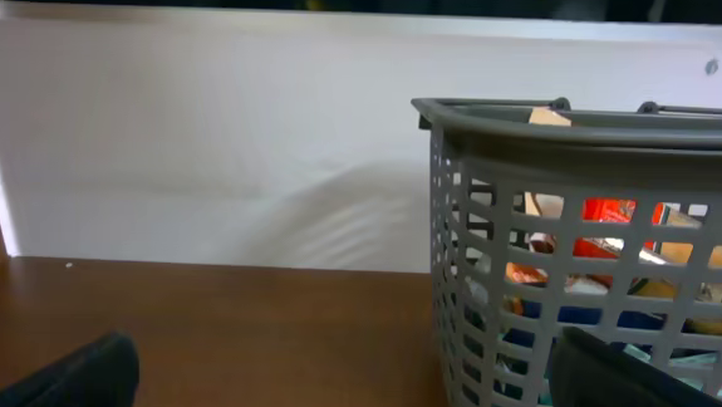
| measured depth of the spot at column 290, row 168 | 615 mm |
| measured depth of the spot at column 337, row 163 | 613 mm |
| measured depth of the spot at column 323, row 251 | 650 mm |
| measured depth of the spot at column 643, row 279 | 247 mm |
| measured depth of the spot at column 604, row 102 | 588 mm |
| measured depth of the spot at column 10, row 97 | 589 mm |
